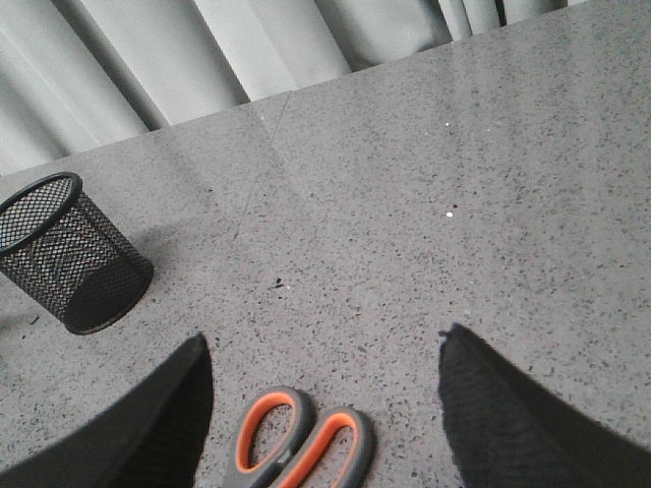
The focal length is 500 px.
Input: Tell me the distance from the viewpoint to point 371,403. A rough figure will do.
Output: 27 cm
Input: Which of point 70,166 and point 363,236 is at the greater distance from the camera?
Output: point 70,166
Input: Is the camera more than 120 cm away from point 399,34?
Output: no
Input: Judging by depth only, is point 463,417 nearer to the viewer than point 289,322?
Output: yes
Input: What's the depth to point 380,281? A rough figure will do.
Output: 33 cm
